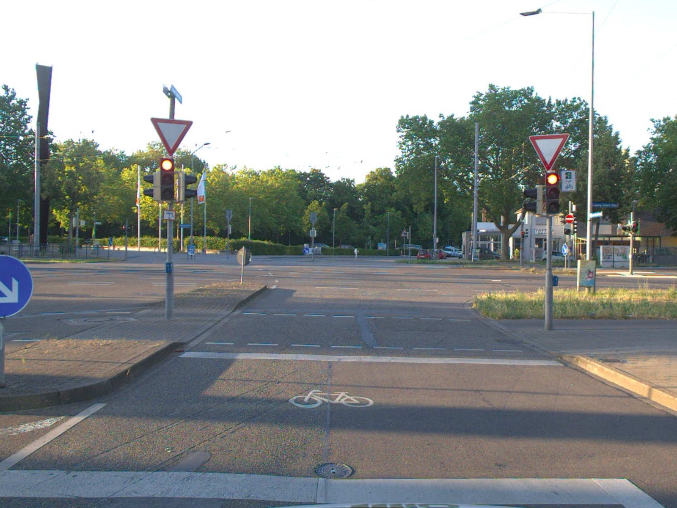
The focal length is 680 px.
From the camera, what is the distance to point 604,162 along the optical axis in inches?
2282

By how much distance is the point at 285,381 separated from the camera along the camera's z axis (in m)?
8.22

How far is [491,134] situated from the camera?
6236cm

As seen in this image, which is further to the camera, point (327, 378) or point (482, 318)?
point (482, 318)

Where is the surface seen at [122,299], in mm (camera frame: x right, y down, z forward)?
(-6114, 1217, 19663)

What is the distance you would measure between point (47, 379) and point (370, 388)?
3.50m

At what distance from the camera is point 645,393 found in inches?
304

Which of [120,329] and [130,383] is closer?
[130,383]

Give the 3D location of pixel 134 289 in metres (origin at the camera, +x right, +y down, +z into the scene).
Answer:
(-6.75, 1.12, 22.98)

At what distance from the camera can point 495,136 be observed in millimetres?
63846

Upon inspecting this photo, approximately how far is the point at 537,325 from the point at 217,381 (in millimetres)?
8797

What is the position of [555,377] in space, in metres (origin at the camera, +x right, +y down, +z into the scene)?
(2.78, 1.51, 8.66)

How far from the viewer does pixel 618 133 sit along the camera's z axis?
58527 mm

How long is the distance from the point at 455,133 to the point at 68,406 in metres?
62.1

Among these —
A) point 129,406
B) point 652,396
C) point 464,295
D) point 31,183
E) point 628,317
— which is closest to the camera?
point 129,406

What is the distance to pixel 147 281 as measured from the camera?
26.5 meters

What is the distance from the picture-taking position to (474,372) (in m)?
8.94

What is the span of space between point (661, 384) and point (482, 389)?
2035 mm

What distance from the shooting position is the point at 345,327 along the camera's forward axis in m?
13.8

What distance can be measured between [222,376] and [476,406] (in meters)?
3.16

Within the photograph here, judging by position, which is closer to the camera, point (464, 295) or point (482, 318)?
point (482, 318)

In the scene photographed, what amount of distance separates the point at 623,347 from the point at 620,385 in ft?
9.98

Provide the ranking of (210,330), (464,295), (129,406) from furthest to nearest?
(464,295) > (210,330) > (129,406)
